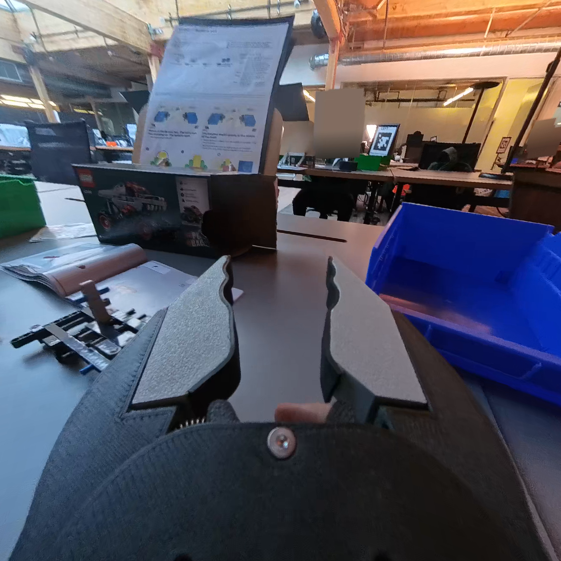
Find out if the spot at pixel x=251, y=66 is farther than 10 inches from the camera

Yes.

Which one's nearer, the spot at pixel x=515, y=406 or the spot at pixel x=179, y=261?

The spot at pixel x=515, y=406.

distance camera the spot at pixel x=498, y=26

177.1 inches.

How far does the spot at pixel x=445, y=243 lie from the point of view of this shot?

16.7 inches.

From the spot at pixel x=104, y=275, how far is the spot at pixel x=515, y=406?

19.7 inches.

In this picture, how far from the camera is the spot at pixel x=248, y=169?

19.4 inches.

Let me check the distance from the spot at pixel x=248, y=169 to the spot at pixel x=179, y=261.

9.5 inches.

